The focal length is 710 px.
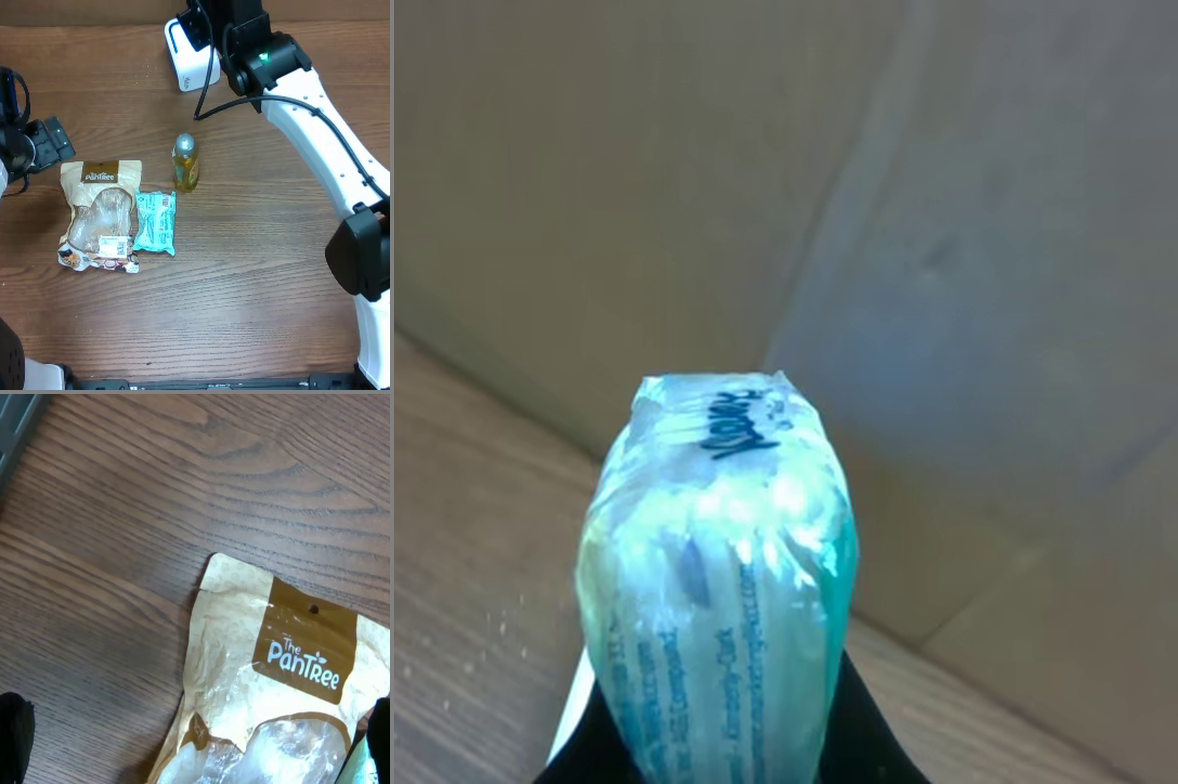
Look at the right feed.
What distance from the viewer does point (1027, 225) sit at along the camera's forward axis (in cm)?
22.3

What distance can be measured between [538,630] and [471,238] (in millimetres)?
201

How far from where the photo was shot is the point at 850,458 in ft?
1.067

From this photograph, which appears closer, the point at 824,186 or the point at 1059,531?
the point at 824,186

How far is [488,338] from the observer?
1.317 ft

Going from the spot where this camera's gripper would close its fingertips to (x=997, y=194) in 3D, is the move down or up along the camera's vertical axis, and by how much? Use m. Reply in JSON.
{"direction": "up", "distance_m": 0.096}

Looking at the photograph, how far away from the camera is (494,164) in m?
0.310

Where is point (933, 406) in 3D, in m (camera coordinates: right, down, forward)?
(0.058, 0.006, 0.284)

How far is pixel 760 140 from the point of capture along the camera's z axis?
0.245 metres

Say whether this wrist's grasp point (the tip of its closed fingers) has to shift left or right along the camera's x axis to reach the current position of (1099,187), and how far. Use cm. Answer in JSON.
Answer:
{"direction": "right", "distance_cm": 9.5}

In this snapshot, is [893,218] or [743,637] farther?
[893,218]

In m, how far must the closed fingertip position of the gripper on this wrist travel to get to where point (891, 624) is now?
0.313

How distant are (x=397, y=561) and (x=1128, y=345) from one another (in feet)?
1.131

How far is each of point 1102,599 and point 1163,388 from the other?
0.379ft

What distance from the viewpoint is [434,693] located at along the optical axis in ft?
1.037

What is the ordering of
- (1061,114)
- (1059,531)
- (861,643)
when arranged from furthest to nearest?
(861,643) > (1059,531) > (1061,114)

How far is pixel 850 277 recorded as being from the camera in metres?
0.263

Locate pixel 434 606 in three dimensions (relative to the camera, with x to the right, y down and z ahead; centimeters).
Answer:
(-17.4, 10.6, 34.0)

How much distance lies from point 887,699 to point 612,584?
348 mm

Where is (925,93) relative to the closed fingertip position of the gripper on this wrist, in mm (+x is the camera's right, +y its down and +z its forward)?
(46, -124, 117)

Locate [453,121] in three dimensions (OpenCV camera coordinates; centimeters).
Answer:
(-14.7, -12.0, 30.4)

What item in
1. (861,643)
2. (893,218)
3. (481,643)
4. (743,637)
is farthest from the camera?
(861,643)

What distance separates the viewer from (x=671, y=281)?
30.7 centimetres

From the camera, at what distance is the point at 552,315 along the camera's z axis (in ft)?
1.184

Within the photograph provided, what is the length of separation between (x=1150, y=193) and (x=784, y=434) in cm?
17.2

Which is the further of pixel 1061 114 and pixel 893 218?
pixel 893 218

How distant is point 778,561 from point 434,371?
42.1cm
